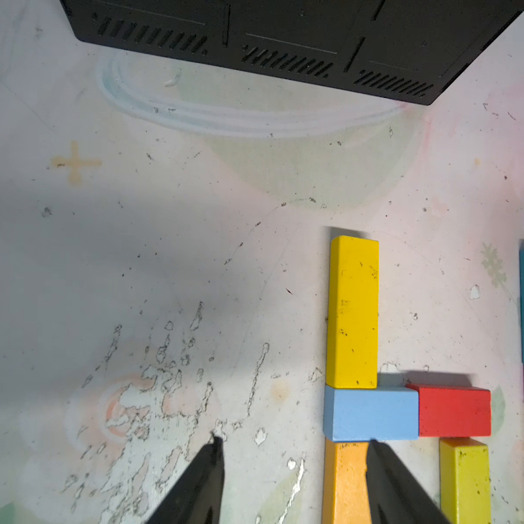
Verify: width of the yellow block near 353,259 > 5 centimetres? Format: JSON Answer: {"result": false}
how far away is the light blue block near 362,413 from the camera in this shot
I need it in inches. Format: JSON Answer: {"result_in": 7.1}
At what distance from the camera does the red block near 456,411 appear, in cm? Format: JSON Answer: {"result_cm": 19.9}
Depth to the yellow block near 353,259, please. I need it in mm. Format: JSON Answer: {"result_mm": 191}
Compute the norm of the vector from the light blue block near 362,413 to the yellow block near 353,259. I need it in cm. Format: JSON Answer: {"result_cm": 8.9}
